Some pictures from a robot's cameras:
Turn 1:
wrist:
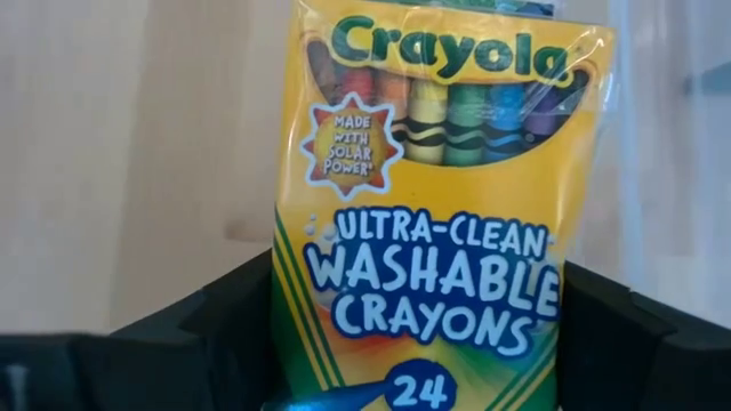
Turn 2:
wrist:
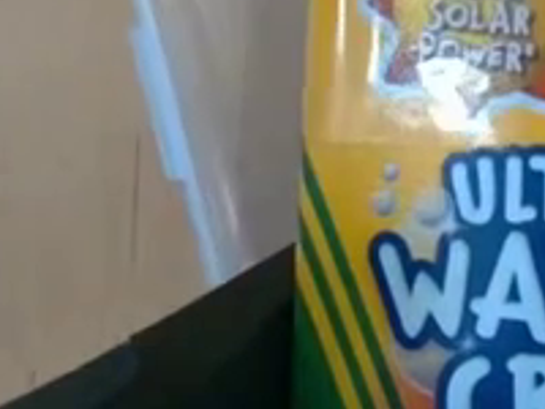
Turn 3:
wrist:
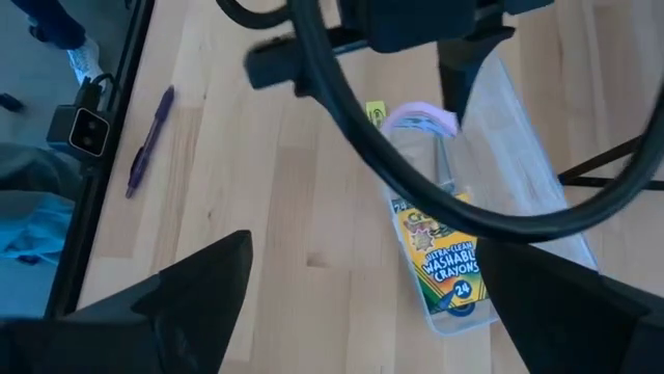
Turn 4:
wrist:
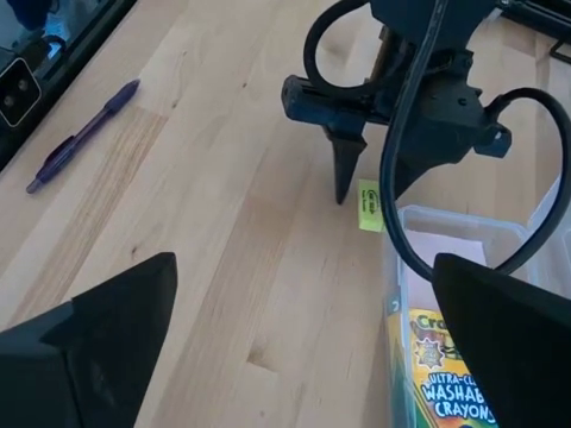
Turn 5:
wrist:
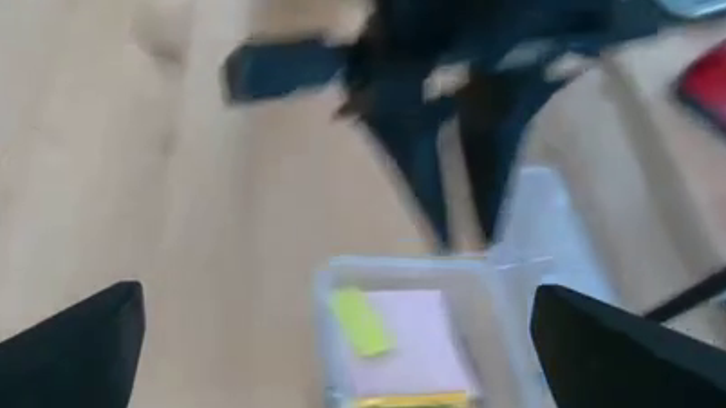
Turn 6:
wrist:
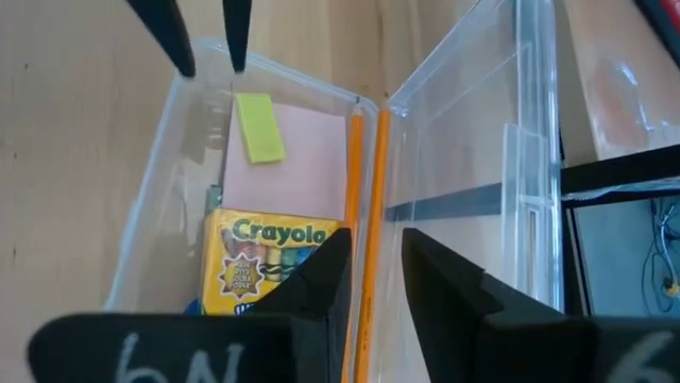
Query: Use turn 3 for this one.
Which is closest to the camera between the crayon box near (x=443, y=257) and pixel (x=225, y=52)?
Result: The crayon box near (x=443, y=257).
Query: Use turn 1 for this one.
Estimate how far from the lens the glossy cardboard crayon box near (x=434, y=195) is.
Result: 79 mm.
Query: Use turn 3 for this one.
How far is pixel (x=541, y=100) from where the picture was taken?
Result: 393 mm.
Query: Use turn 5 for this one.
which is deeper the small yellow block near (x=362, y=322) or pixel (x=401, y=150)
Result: The small yellow block near (x=362, y=322).
